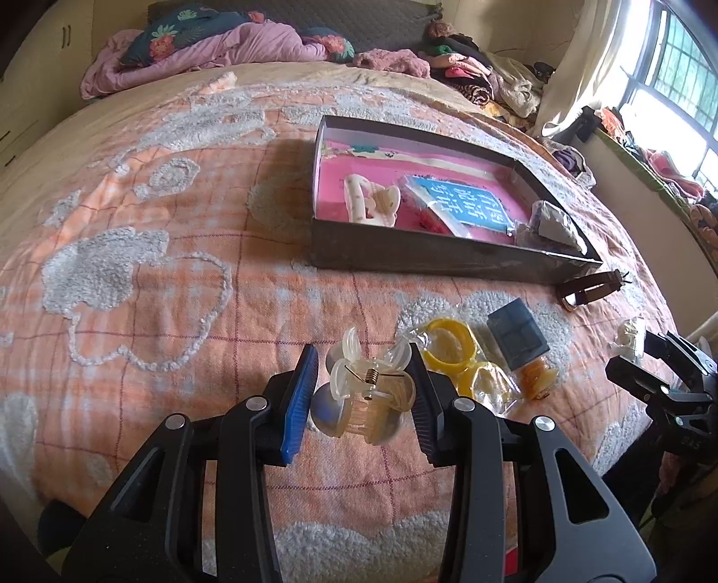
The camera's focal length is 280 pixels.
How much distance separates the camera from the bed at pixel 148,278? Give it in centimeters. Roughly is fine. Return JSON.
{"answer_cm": 15}
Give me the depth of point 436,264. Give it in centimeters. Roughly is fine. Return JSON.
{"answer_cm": 19}
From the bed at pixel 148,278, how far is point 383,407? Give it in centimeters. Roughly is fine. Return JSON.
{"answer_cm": 17}
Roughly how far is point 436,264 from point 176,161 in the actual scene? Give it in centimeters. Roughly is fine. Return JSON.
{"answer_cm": 30}
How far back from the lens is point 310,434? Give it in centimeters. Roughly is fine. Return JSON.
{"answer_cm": 12}
